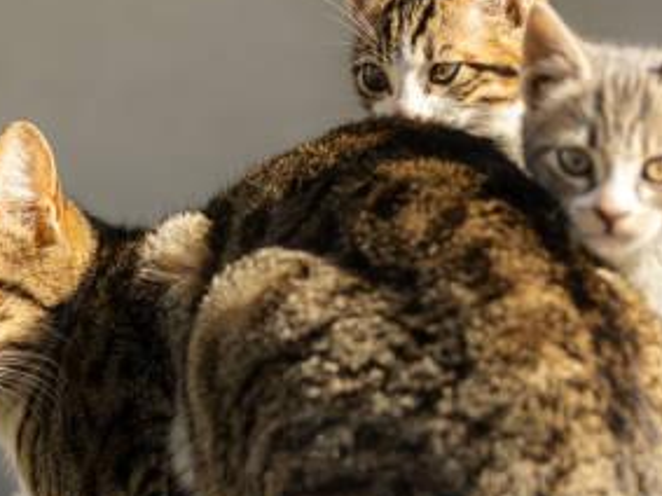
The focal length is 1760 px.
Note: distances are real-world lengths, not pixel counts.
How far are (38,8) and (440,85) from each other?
3.73m

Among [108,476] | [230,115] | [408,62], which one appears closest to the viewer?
[108,476]

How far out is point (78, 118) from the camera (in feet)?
23.5

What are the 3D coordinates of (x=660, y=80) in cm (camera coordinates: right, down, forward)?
(53, -27, 282)

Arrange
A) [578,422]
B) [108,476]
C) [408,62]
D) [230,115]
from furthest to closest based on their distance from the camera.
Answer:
[230,115], [408,62], [108,476], [578,422]

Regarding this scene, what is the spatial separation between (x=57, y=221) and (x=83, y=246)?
93 millimetres

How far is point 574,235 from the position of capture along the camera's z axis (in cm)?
277

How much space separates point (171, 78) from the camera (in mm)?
7114

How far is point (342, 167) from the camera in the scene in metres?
3.04

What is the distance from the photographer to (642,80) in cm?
282

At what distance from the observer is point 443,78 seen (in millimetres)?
3858

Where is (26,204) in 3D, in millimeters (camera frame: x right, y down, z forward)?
(-597, -85, 3470)

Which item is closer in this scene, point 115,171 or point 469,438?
point 469,438

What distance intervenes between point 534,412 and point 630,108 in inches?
21.3

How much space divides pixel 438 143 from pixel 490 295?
47 cm

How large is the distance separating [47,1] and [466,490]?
5076 mm

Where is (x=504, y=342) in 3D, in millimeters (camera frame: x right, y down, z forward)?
(255, 140, 2597)

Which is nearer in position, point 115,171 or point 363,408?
point 363,408

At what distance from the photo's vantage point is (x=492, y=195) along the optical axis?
9.28 feet

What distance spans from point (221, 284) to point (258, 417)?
0.91 ft

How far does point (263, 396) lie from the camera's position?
274 cm

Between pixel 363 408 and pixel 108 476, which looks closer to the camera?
pixel 363 408

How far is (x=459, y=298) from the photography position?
266 centimetres
